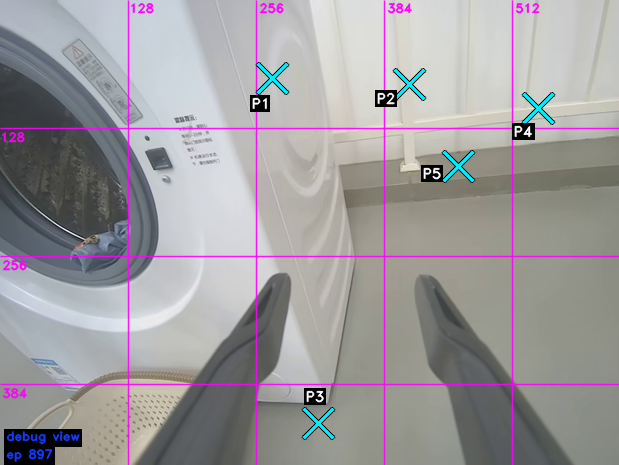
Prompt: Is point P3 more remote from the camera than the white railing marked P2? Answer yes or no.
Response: No

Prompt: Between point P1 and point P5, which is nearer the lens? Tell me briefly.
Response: That would be point P1.

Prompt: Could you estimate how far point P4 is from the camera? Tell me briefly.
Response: That's 99.7 centimeters.

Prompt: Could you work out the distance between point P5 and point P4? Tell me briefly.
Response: About 30.5 centimeters, straight-line.

